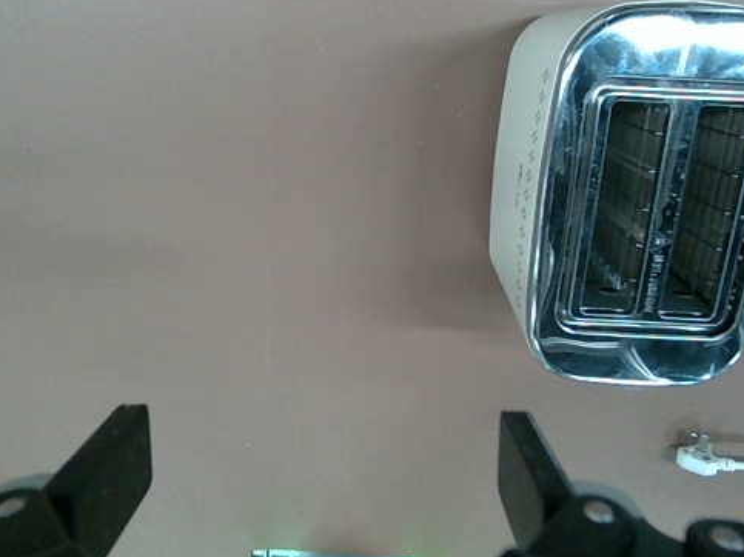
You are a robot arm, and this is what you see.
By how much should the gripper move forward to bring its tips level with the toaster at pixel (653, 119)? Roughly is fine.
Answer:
0.21 meters forward.
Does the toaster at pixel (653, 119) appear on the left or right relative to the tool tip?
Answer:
I'm going with right.
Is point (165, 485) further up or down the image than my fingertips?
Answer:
Point (165, 485) is further down in the image.
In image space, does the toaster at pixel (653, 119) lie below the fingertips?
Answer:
No.
